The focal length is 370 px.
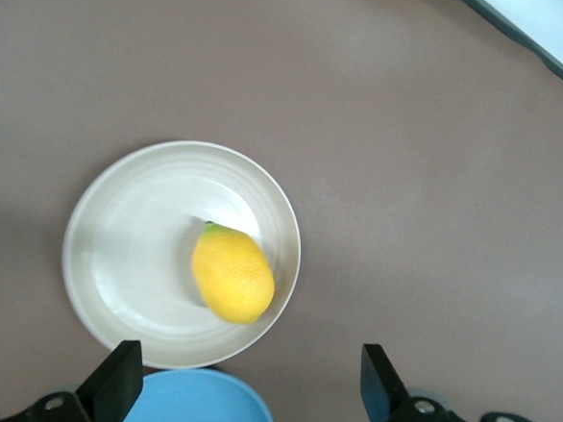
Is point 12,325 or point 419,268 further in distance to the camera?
point 419,268

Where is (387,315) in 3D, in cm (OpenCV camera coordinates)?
(12.1, 12.0, 42.3)

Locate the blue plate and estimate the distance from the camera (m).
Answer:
(195, 412), 0.343 m

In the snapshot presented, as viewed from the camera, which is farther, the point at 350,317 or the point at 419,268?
the point at 419,268

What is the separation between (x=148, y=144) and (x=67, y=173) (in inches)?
2.65

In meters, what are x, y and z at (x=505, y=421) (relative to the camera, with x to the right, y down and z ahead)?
(0.059, 0.055, 0.096)

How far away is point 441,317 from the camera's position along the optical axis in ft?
1.484

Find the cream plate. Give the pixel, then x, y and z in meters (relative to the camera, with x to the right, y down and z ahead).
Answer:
(128,274), at (-0.130, 0.054, 0.312)

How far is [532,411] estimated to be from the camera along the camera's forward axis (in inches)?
20.83

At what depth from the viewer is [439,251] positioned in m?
0.441

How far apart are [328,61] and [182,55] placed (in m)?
0.140

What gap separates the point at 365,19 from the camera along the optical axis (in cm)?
37.7

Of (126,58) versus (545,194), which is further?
(545,194)

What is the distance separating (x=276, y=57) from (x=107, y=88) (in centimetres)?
15.1

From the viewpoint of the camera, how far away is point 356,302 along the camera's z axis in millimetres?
406

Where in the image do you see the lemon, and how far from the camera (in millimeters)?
(232, 274), 290 millimeters

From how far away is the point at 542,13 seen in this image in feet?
1.364

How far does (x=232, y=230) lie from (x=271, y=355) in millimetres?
147

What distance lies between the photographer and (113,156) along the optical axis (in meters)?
0.307

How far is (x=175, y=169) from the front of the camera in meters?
0.316
